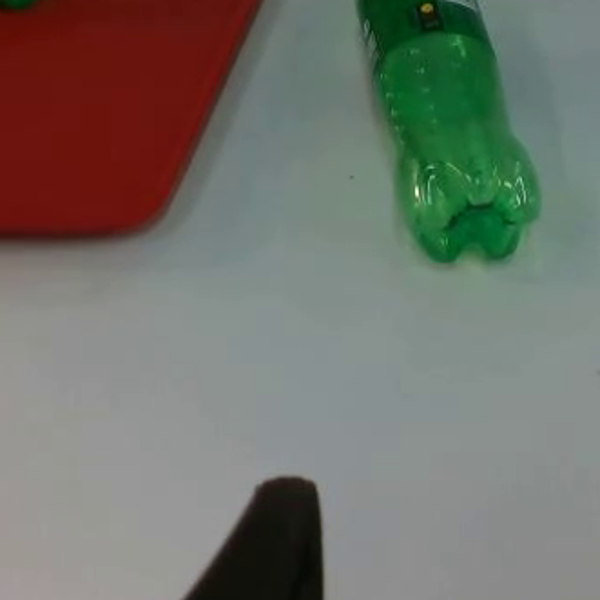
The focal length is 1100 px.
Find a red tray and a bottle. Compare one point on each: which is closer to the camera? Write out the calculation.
Red tray: at (51, 118), depth ≈ 55.9 cm
Bottle: at (466, 178), depth ≈ 46.6 cm
Depths: 46.6 < 55.9
Closer to the camera: bottle
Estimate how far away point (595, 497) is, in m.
0.42
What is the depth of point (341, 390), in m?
0.45
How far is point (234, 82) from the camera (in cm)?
57.7
